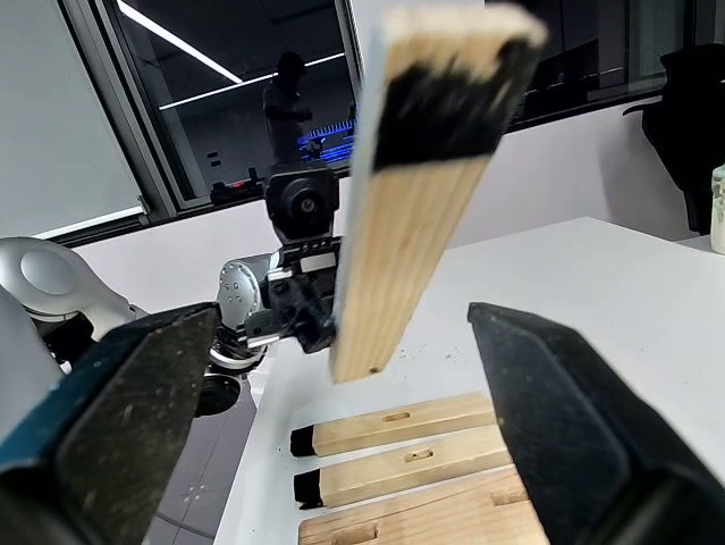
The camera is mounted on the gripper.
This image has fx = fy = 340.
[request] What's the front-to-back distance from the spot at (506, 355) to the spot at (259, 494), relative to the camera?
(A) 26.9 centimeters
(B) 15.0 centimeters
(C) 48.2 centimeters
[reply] A
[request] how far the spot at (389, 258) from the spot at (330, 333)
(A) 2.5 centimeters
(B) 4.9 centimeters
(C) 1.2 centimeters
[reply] B
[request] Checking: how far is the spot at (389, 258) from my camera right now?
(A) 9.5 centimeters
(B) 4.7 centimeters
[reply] A
